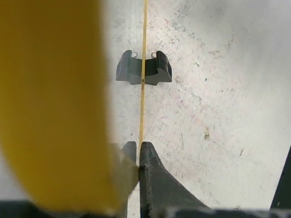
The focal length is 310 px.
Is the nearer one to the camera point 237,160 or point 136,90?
point 136,90

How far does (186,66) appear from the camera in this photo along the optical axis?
0.887 ft

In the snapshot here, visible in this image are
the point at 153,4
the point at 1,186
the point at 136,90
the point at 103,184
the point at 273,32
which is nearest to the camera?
the point at 103,184

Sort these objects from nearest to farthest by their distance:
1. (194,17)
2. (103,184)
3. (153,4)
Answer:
(103,184) < (153,4) < (194,17)

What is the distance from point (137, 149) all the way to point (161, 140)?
2.4 cm

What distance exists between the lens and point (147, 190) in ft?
0.28

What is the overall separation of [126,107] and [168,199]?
153mm

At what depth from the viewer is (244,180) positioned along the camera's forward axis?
0.924 feet

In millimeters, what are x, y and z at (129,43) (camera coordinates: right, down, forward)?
(-12, -51, 244)

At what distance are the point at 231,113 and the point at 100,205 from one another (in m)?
0.23

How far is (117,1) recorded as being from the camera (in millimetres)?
241

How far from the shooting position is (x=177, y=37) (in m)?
0.27

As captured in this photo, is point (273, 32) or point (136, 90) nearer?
point (136, 90)

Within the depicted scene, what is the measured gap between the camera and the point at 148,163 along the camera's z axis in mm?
110

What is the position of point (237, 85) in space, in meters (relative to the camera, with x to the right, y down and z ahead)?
(0.088, -0.022, 0.298)

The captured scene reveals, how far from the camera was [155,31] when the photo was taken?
261mm

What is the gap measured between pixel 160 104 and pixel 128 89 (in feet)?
0.10

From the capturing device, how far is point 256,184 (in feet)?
0.95

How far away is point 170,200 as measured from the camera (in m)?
0.08

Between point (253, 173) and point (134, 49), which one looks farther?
point (253, 173)

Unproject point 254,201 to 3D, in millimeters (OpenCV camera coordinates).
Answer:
(99, 84, 283)

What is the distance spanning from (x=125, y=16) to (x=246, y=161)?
16.7cm

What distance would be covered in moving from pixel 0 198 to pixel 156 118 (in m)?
0.12
